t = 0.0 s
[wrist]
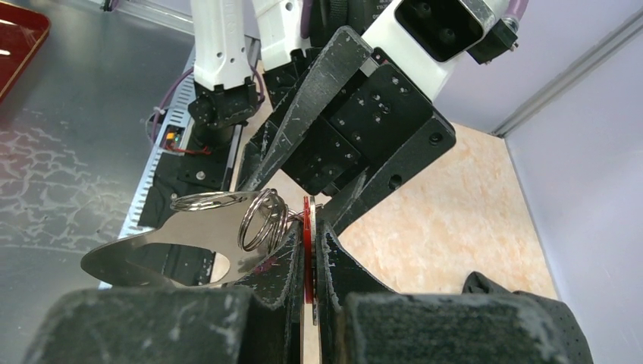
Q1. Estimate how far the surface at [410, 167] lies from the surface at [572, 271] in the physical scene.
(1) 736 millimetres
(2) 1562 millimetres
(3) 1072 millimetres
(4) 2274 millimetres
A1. (1) 736 millimetres

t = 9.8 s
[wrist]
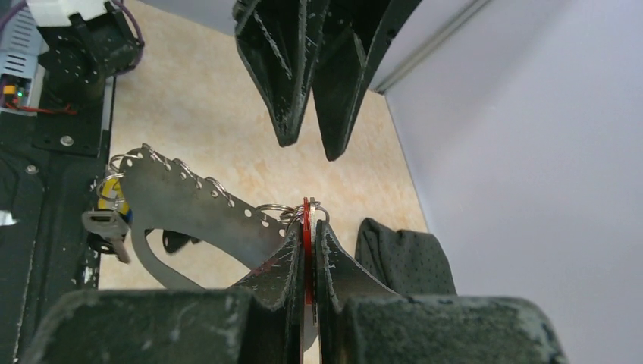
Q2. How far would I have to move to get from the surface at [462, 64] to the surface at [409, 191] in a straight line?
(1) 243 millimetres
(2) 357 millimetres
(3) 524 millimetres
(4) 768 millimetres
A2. (2) 357 millimetres

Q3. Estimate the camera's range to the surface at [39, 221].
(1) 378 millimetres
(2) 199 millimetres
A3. (1) 378 millimetres

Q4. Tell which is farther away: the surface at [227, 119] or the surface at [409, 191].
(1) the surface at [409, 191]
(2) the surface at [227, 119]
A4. (1) the surface at [409, 191]

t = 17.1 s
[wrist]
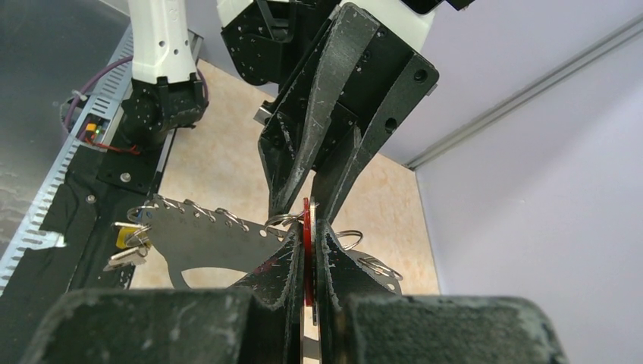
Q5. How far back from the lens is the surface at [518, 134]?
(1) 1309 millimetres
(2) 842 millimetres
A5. (2) 842 millimetres

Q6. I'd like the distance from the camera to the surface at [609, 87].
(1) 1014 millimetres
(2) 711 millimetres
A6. (2) 711 millimetres

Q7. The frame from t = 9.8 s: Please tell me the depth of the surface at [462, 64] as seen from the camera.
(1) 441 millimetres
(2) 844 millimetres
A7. (2) 844 millimetres

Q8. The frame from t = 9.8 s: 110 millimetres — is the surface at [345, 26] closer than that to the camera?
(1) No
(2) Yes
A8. (1) No

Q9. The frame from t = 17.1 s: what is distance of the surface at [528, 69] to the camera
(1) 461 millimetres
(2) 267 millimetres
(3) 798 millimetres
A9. (3) 798 millimetres

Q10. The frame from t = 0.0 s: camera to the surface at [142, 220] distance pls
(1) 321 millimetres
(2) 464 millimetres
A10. (2) 464 millimetres

